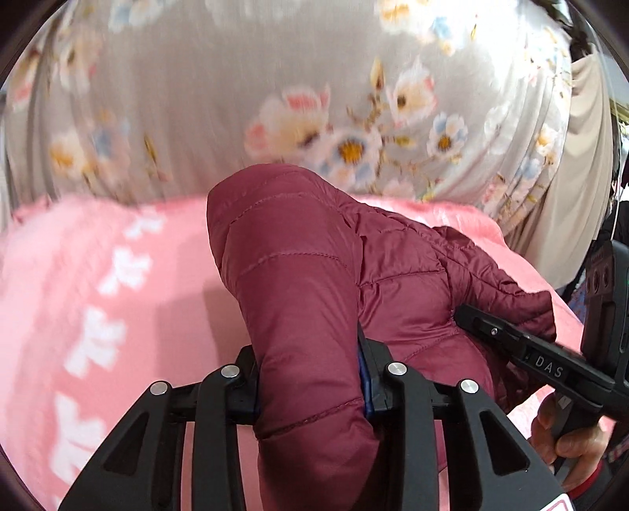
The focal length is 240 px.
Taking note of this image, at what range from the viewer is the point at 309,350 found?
0.085 m

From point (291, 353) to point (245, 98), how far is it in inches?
18.71

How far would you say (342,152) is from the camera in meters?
0.547

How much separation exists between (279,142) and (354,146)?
7.29 inches

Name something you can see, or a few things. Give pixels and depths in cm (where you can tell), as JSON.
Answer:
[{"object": "maroon quilted puffer jacket", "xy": [314, 267]}, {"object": "pink blanket", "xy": [98, 275]}, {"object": "grey floral curtain", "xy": [274, 97], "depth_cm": 39.2}]

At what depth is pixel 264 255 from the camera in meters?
0.123

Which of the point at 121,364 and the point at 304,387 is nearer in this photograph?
the point at 304,387

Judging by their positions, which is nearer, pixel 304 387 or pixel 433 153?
pixel 304 387

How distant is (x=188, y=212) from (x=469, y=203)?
88.4cm

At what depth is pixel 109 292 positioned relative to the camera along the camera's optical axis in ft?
0.942

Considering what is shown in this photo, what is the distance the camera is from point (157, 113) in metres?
0.341

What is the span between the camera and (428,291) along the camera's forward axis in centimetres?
16.8

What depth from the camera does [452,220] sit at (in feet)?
2.315

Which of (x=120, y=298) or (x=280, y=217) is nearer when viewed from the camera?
(x=280, y=217)

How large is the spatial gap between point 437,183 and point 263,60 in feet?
2.010

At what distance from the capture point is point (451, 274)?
181 mm

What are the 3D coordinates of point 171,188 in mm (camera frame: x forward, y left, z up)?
(488, 343, 180)

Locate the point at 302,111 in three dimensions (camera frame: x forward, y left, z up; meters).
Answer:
(0.432, 0.027, 0.315)
